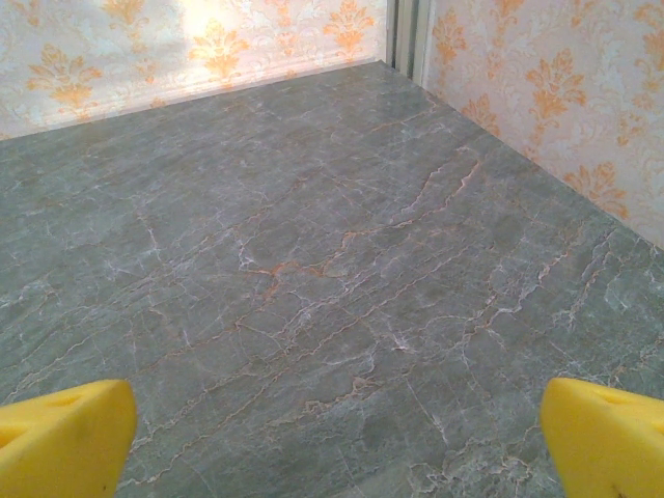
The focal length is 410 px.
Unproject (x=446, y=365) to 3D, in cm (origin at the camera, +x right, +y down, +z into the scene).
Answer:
(5.1, 5.5, 18.6)

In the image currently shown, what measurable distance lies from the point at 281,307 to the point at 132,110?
0.300m

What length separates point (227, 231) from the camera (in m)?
0.258

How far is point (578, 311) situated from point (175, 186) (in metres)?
0.270

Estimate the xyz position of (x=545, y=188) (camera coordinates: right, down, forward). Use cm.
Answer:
(14.4, -3.9, 27.8)

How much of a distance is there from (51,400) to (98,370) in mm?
128

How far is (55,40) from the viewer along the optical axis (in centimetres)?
34.6

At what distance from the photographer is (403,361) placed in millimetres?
188

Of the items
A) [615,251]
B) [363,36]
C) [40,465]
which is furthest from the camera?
[363,36]

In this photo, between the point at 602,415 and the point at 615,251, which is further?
the point at 615,251

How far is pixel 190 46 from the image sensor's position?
390mm

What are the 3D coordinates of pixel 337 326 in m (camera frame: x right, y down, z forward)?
(0.001, 0.040, 0.204)

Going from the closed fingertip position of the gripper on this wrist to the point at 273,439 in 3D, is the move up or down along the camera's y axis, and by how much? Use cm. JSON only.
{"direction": "down", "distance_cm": 4.4}

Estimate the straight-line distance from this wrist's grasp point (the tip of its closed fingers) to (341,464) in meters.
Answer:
0.081

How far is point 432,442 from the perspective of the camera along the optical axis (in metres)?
0.162

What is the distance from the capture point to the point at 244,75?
42.7 centimetres

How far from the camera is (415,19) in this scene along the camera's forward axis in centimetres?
43.3

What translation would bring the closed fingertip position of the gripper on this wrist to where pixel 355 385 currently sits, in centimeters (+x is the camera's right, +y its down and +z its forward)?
(0.8, 2.7, 8.7)

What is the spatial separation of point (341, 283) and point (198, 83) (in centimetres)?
30.3

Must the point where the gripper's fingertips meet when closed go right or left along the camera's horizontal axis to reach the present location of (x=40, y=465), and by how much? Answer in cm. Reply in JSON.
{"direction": "left", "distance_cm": 4.9}

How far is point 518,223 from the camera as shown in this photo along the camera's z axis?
0.254 metres

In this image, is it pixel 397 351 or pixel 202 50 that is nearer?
pixel 397 351

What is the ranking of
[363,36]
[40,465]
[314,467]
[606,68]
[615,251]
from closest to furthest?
[40,465], [314,467], [615,251], [606,68], [363,36]

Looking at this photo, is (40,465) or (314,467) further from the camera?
(314,467)

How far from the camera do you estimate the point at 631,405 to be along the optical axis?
7.5 centimetres

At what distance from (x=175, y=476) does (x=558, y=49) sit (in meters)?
0.367
